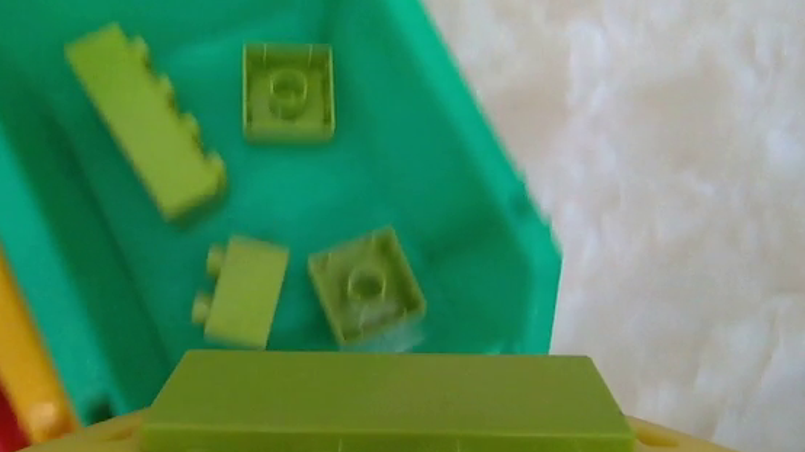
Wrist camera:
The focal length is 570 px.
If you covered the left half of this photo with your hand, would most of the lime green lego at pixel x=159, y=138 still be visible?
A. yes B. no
B. no
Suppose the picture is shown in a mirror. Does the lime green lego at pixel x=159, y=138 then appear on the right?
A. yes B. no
A. yes
